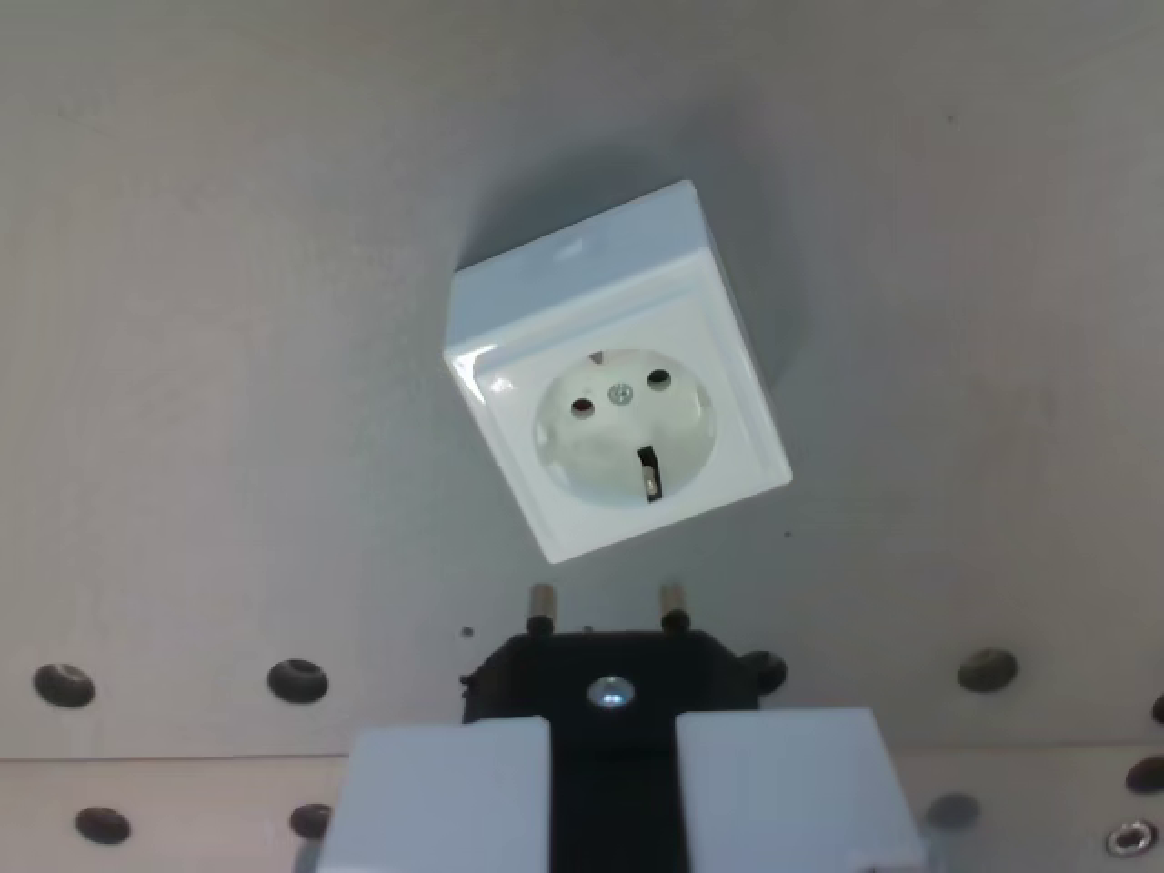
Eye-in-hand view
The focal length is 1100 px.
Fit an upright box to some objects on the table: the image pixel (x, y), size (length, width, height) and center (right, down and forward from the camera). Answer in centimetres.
- white power socket: [604, 362], [6.0, 5.9, 5.3], [0.8, -1.7, 25.5] cm

